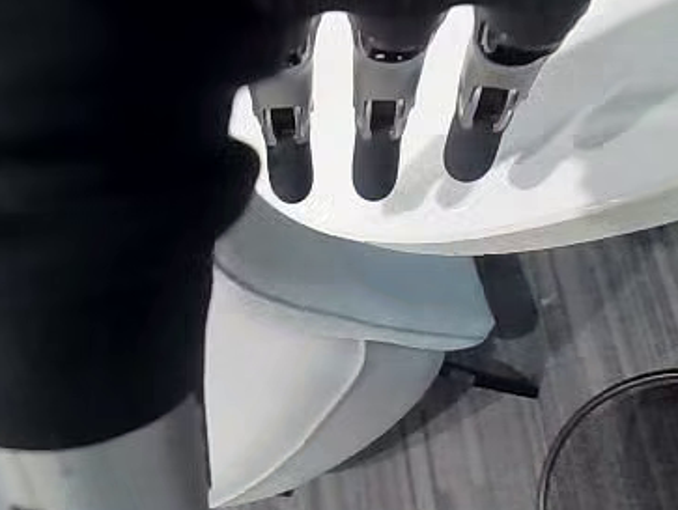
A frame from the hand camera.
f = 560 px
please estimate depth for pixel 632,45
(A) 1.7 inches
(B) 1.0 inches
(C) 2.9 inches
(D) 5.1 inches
D
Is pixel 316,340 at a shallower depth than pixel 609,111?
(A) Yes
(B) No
B
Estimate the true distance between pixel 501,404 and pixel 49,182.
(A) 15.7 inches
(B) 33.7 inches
B
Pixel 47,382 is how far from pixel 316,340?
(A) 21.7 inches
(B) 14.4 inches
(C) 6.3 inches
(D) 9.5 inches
A
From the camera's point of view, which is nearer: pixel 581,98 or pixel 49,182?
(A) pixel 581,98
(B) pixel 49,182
B
